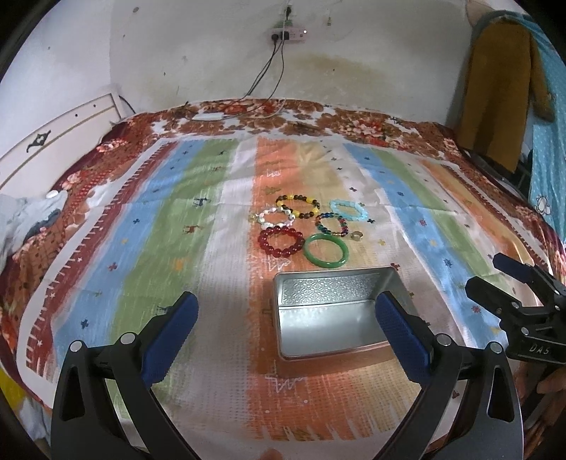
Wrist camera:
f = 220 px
(1) 230 centimeters — is the point at (300, 100) closer than that to the camera?
a) No
b) Yes
Solution: b
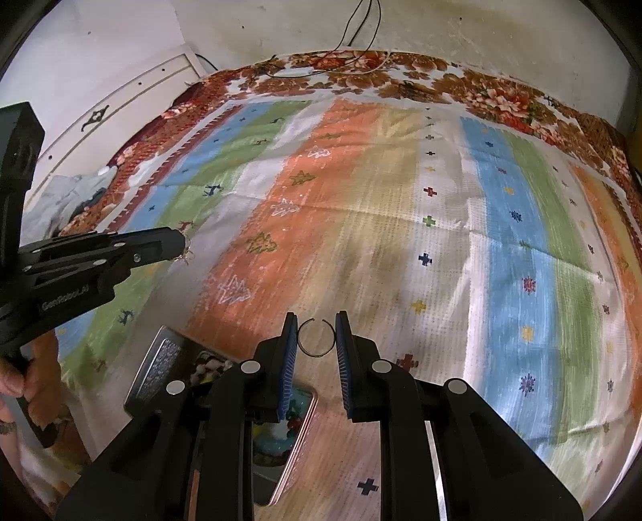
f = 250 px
(2) 80 centimeters — is the point at (250, 183) closer than that to the camera?
a) Yes
b) No
Solution: a
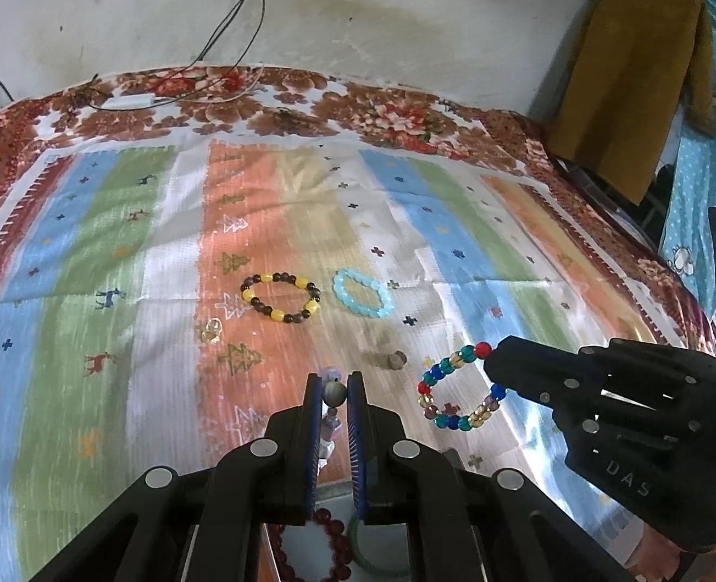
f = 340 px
(3) 14 centimeters — is the point at (103, 376) closer than that to the camera?
a) Yes
b) No
Solution: b
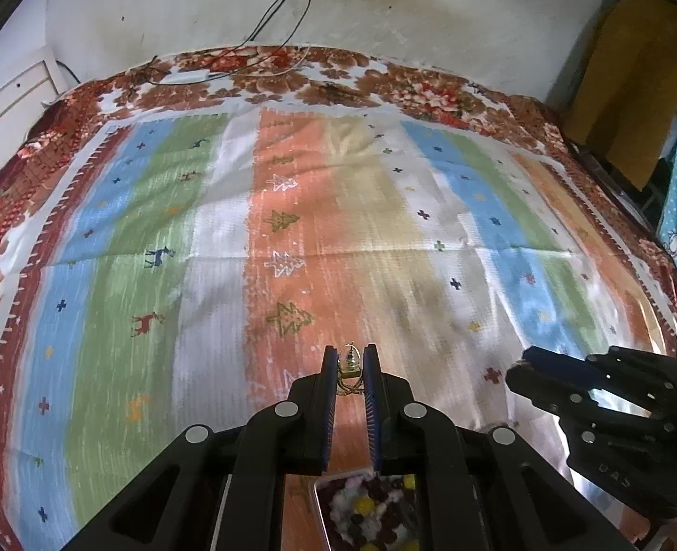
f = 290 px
(4) 33 centimeters — is the point at (317, 114) closer than that to the camera?
a) Yes
b) No
Solution: b
